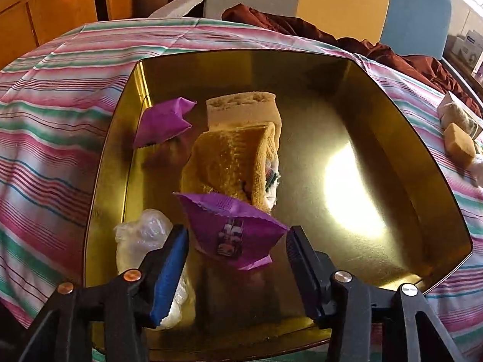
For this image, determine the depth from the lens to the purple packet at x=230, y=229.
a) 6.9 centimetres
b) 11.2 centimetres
b) 11.2 centimetres
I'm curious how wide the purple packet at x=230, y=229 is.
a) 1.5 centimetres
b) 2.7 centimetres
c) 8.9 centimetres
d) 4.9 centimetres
d) 4.9 centimetres
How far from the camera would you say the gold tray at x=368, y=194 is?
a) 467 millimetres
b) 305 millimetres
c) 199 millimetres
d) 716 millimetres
c) 199 millimetres
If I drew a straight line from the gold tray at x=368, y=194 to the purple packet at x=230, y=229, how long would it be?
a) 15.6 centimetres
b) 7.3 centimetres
a) 15.6 centimetres
